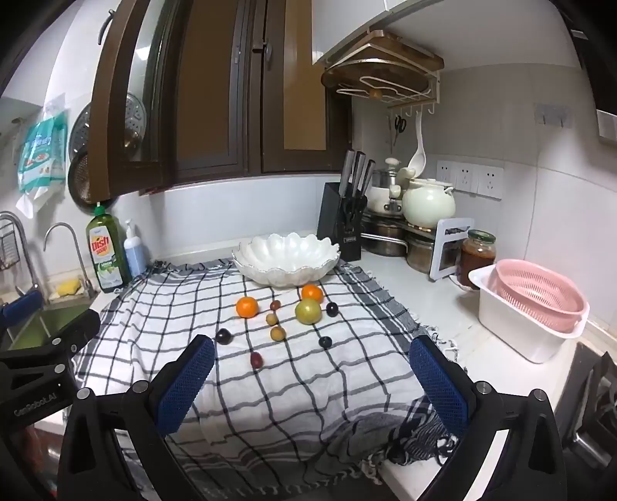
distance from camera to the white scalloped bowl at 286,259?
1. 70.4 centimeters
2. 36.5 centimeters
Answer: 1
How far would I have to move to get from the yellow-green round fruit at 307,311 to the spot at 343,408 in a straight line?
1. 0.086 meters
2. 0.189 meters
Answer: 2
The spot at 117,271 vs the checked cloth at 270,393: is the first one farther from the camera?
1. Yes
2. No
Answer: 1
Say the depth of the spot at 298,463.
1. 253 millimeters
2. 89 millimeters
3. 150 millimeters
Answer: 1
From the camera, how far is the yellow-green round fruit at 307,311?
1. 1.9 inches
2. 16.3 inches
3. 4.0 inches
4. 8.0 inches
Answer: 2
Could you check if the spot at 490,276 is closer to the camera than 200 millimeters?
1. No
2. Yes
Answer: 1
